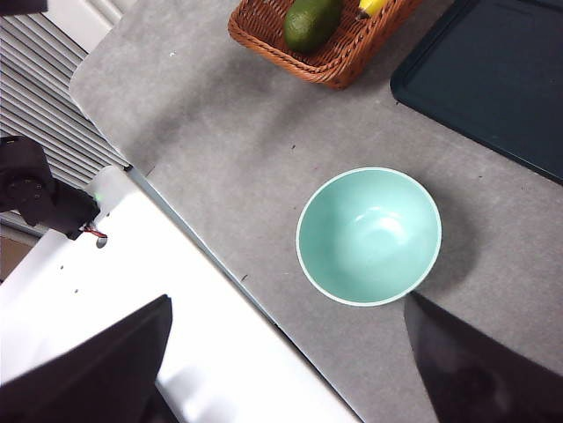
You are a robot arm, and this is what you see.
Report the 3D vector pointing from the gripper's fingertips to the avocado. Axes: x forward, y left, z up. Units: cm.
[33.2, -2.6, 24.5]
